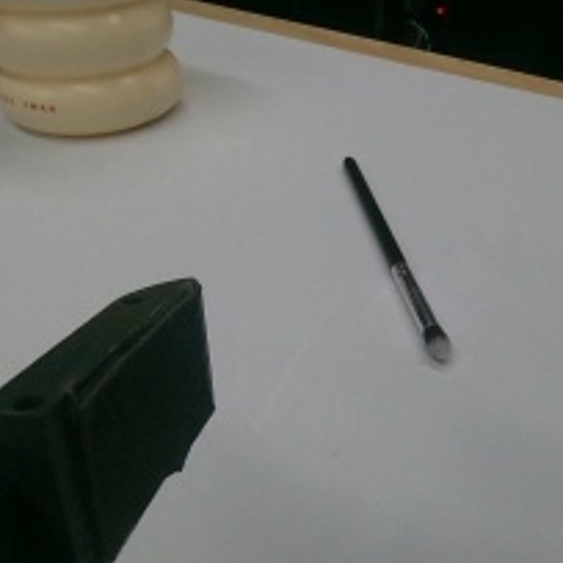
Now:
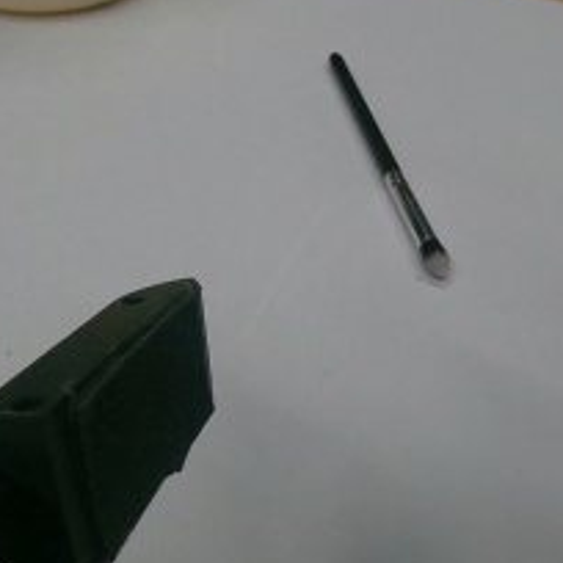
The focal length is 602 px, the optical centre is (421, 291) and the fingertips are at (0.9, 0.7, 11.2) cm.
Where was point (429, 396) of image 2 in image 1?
[430, 473]
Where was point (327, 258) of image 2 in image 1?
[336, 345]
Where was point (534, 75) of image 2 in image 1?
[537, 168]
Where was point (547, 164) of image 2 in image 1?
[547, 250]
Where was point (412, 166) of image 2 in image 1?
[415, 257]
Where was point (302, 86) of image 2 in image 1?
[317, 189]
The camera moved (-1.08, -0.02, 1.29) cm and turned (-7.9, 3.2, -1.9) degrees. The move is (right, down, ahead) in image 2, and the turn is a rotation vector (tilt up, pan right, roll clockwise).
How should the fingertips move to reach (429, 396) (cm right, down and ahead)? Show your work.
In image 1: (430, 473)
Lens distortion: small
Without the rotation = (430, 473) rotated by (7.9, -3.2, 1.9) degrees = (392, 385)
Parallax in x = 392 - 429 = -37 px
Pixels from centre = 392 - 421 = -29 px
Depth = (focal length × move right - pixels from centre × move ahead) / parallax = (602 × (-1.08) - (-29) × 1.29) / (-37) = (-650.16 - (-37.41)) / (-37) = -612.75 / (-37) = 16.6 cm
Right of the camera = (x - centre x) × depth / focal length = (429 - 421) × 16.6 / 602 = 0.2 cm
Down from the camera = (y - centre y) × depth / focal length = (396 - 291) × 16.6 / 602 = 2.9 cm
Offset = (right, down, depth) - fingertips = (0.2, 2.9, 16.6) - (0.9, 0.7, 11.2) = (-0.7, 2.2, 5.4) cm
Is that point where the fingertips would close? no
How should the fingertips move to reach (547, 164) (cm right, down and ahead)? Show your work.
In image 1: (547, 250)
Lens distortion: small
Without the rotation = (547, 250) rotated by (7.9, -3.2, 1.9) degrees = (517, 170)
Parallax in x = 517 - 547 = -30 px
Pixels from centre = 517 - 421 = 96 px
Depth = (focal length × move right - pixels from centre × move ahead) / parallax = (602 × (-1.08) - 96 × 1.29) / (-30) = (-650.16 - 123.84) / (-30) = -774 / (-30) = 25.8 cm
Right of the camera = (x - centre x) × depth / focal length = (547 - 421) × 25.8 / 602 = 5.4 cm
Down from the camera = (y - centre y) × depth / focal length = (164 - 291) × 25.8 / 602 = -5.4 cm
Offset = (right, down, depth) - fingertips = (5.4, -5.4, 25.8) - (0.9, 0.7, 11.2) = (4.5, -6.1, 14.6) cm
Is that point where the fingertips would close? no
